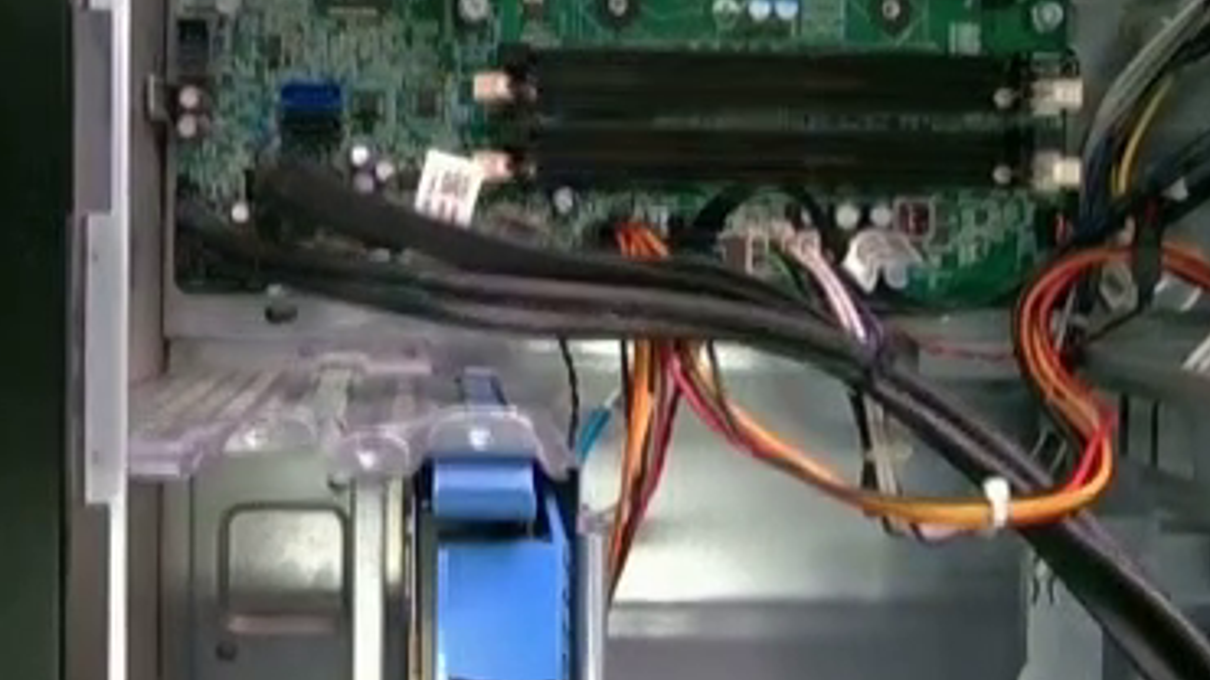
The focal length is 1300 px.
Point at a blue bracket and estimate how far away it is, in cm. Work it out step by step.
Position in the image: (508, 534)
Edges: (436, 572), (570, 572)
Span in pixels = 570 - 436 = 134 px
Actual span ≈ 2.2 cm
Depth = focal length × actual span / span in pixels = 1300 × 2.2 / 134 = 21.3 cm
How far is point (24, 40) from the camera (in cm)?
19.2
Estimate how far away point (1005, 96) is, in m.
0.35
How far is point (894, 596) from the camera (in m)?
0.37
